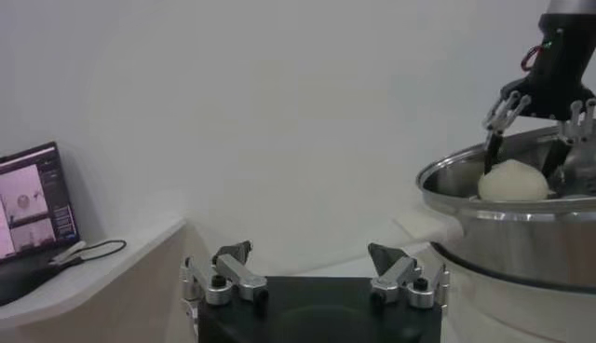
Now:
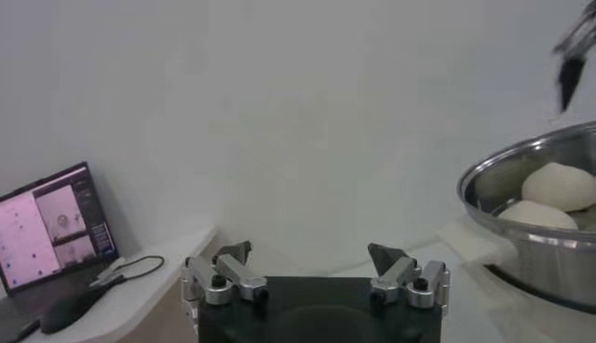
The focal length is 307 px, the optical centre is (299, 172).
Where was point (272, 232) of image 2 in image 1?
[241, 227]
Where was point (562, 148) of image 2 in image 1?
[515, 151]
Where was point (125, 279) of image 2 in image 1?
[82, 260]
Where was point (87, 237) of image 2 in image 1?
[47, 220]
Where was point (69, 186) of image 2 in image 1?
[34, 166]
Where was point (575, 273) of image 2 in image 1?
[509, 247]
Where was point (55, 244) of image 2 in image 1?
[12, 226]
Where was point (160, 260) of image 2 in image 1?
[122, 244]
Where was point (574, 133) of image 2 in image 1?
[526, 138]
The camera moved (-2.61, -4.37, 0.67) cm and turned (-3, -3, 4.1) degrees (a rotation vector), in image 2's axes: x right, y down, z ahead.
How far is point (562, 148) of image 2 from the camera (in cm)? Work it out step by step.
Same point in image 1: (515, 151)
Lens distortion: small
With the camera's turn undone = (515, 151) rotated by (3, 3, -4.1) degrees = (539, 117)
Shift in y = 117 - 148 = -31 px
Pixels from centre = 117 - 172 = -55 px
Depth = (focal length · move down - pixels from centre · move ahead) / shift = (307 · (-4.37) - (-55) · 0.67) / (-31) = (-1341.59 - (-36.85)) / (-31) = -1304.74 / (-31) = 42.1 cm
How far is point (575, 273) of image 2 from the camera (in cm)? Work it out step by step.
Same point in image 1: (509, 247)
Lens distortion: small
With the camera's turn undone = (509, 247) rotated by (3, 3, -4.1) degrees = (536, 217)
Shift in y = 217 - 273 = -56 px
Pixels from centre = 217 - 172 = 45 px
Depth = (focal length · move down - pixels from centre · move ahead) / shift = (307 · (-4.37) - 45 · 0.67) / (-56) = (-1341.59 - 30.15) / (-56) = -1371.74 / (-56) = 24.5 cm
